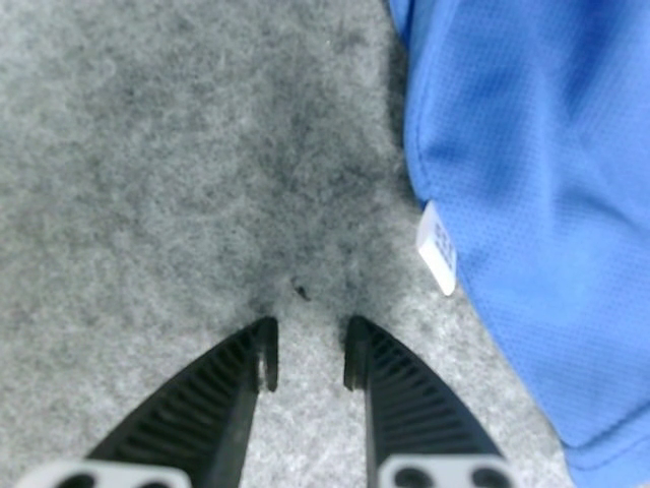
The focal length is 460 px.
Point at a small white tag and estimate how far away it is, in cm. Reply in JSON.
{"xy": [437, 247], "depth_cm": 10.6}
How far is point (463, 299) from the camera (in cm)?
12.0
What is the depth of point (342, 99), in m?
0.113
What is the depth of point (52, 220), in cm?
11.4
